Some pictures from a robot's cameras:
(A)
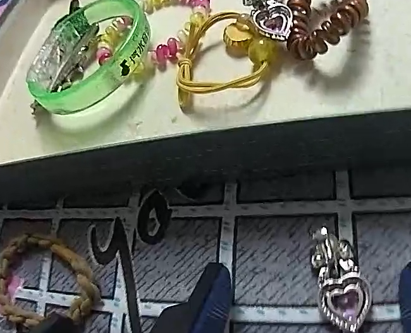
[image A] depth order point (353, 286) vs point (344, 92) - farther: point (344, 92)
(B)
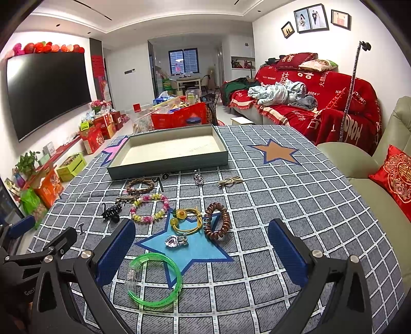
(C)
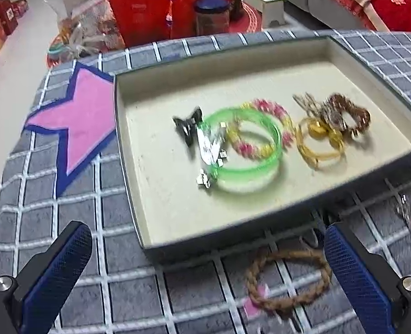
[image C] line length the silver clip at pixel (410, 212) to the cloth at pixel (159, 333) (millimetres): 226
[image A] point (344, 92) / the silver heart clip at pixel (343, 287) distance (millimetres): 82
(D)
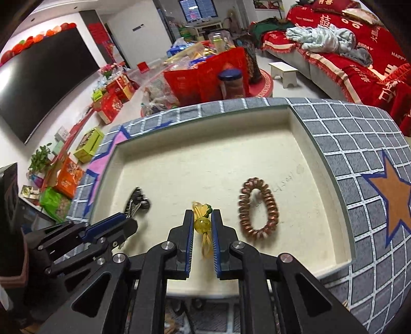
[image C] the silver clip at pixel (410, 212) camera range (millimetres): 202
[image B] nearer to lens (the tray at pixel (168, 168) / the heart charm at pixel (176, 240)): heart charm
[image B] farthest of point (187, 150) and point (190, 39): point (190, 39)
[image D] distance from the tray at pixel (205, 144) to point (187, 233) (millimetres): 161
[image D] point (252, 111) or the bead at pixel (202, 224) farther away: point (252, 111)
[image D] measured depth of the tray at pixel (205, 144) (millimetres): 227
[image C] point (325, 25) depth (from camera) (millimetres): 1500
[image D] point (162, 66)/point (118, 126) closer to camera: point (118, 126)
